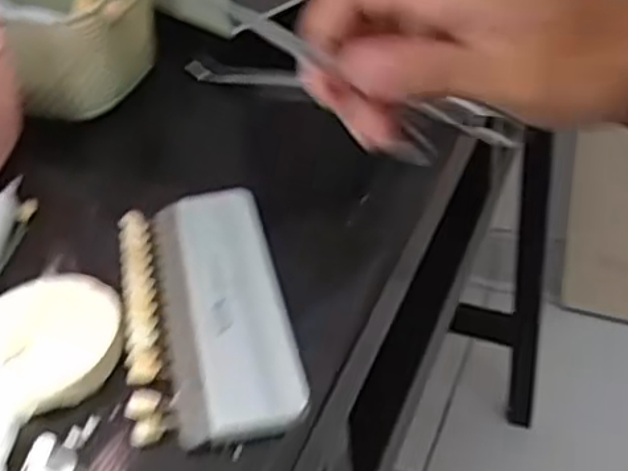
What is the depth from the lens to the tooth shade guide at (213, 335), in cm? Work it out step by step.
Edge pixels: (216, 191), (216, 446)
Physical size across the line of sight ~ 11.4 cm
Size in the image = 446 - 191 = 255 px
Focal length ~ 820 px
Distance from the camera = focal length * physical size / size in the image = 820 * 11.4 / 255 = 36.7 cm
